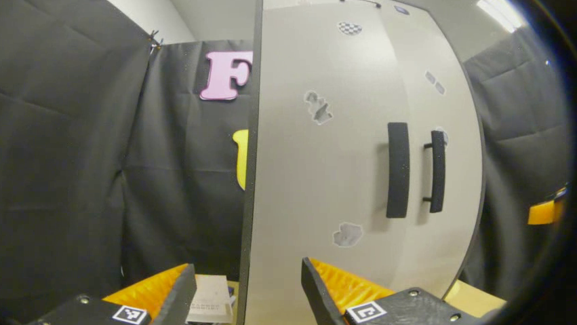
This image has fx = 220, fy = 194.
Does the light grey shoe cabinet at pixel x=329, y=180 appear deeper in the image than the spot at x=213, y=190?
No
